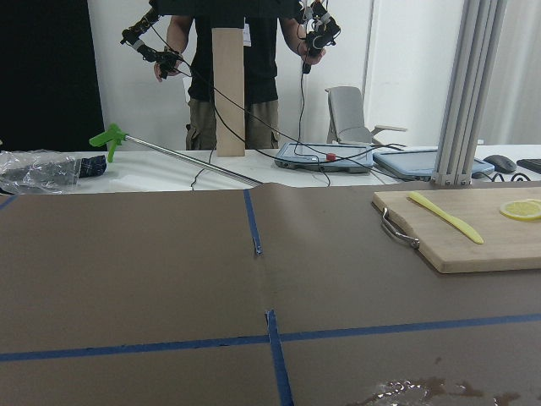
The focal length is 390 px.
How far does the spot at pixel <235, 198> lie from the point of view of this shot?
69.0cm
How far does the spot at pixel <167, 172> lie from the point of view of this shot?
115.3cm
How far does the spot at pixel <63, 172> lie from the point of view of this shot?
97.3cm
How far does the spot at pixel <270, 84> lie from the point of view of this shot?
164.9cm
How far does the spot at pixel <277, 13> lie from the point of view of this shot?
117.3cm
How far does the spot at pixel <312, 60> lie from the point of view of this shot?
141.9cm
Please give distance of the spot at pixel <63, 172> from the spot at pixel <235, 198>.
53.7cm
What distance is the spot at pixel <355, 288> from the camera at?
44.0cm
